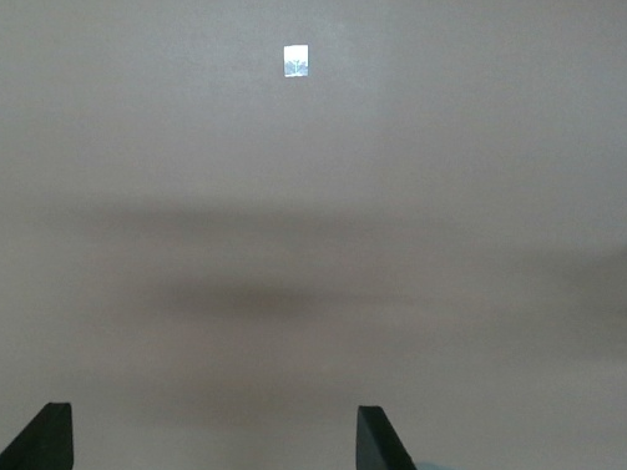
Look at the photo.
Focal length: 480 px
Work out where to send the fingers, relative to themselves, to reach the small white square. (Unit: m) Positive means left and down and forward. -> (-0.062, -0.217, 0.353)
